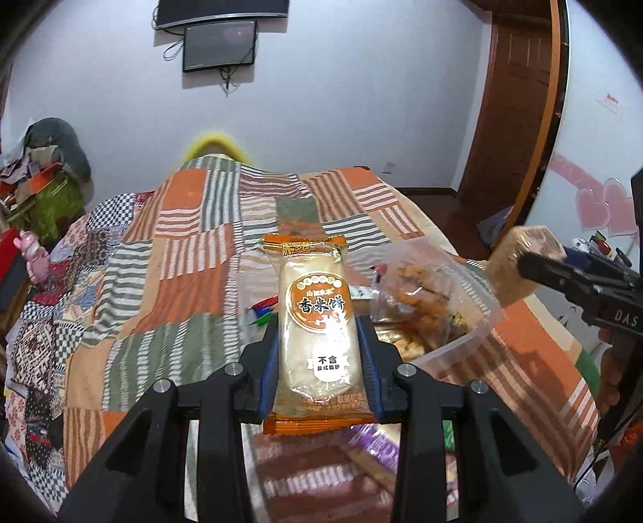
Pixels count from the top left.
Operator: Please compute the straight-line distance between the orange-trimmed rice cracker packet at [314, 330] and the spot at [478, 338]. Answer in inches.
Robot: 7.6 in
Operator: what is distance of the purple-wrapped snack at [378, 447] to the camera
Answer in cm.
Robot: 15.6 cm
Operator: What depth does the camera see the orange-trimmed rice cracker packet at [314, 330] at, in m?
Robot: 0.103 m
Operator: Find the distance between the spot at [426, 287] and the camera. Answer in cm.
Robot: 21.5 cm
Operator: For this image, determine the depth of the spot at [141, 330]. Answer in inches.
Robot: 10.9 in
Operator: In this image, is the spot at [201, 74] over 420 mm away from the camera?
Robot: Yes
